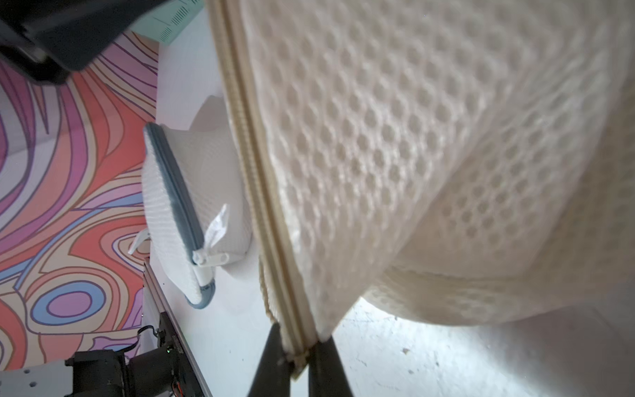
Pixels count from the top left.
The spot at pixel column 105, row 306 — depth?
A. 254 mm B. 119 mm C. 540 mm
C
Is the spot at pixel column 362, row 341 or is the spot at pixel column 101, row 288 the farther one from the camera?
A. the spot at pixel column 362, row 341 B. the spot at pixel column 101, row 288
B
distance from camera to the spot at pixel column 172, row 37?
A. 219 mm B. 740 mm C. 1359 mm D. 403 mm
D
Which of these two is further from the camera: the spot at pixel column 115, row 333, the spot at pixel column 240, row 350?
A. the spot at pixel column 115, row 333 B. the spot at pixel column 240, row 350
A
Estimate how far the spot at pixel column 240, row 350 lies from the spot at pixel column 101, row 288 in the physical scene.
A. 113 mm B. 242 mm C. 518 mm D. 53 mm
C
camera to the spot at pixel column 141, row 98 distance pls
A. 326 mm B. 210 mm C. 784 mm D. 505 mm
D
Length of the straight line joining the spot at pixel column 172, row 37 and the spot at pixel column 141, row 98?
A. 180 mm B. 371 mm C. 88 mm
A
